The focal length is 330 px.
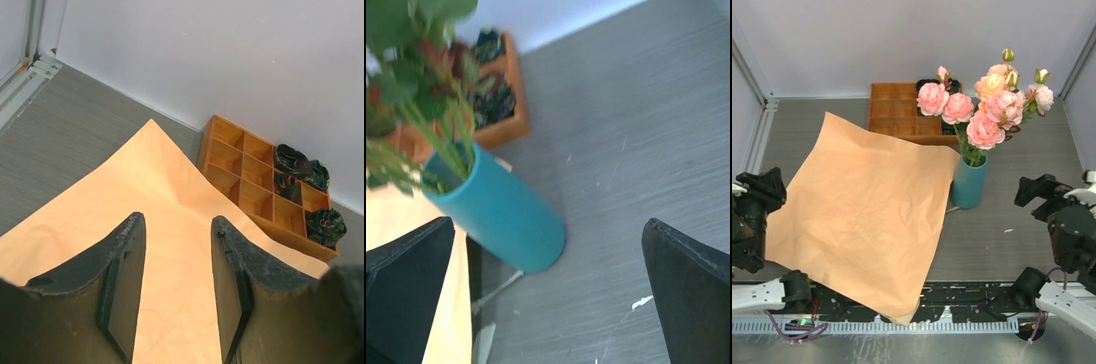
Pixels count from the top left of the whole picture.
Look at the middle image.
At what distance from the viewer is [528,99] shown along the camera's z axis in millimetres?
639

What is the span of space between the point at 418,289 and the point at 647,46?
605 millimetres

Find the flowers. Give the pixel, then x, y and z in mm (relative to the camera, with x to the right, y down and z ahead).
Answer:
(385, 84), at (-116, -70, 237)

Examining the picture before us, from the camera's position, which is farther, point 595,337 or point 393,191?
point 393,191

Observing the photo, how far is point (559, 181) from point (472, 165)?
0.731 feet

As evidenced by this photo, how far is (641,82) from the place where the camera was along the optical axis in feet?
1.84

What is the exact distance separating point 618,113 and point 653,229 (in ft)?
1.45

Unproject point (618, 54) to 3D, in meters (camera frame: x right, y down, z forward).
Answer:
(0.131, -0.237, 0.613)

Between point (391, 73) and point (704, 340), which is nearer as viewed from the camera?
point (704, 340)

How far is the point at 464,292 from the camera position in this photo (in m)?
0.41

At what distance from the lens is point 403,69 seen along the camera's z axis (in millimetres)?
244

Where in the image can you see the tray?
(518, 106)

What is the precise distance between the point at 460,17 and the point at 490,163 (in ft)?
0.45

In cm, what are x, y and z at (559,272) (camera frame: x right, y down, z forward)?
(1.7, 12.5, 45.4)

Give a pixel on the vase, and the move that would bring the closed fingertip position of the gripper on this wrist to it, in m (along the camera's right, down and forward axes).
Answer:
[495,209], offset (-0.052, 0.007, 0.185)

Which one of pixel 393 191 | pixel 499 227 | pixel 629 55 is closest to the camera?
pixel 499 227

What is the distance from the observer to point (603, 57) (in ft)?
2.04

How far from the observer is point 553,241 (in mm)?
431

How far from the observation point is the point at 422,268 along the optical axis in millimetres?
116

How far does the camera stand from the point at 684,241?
11.0 cm
